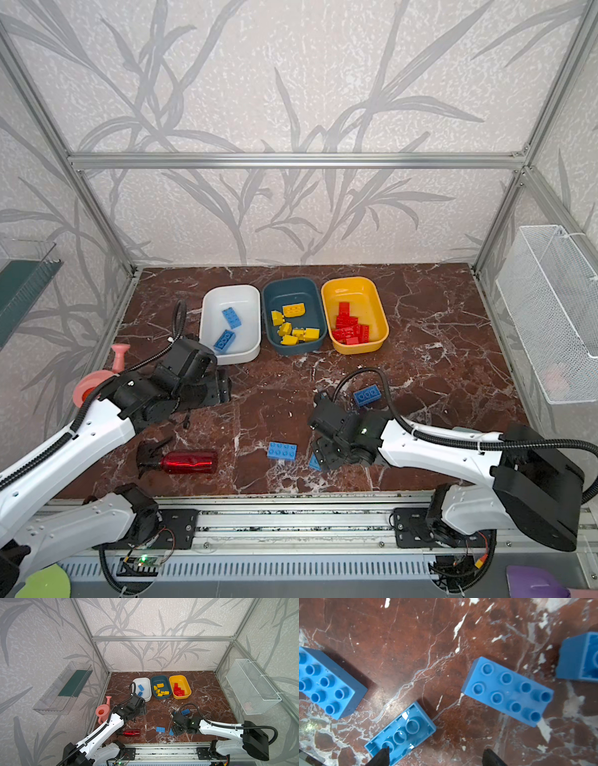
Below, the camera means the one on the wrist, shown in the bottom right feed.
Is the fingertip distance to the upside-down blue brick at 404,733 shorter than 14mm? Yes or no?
No
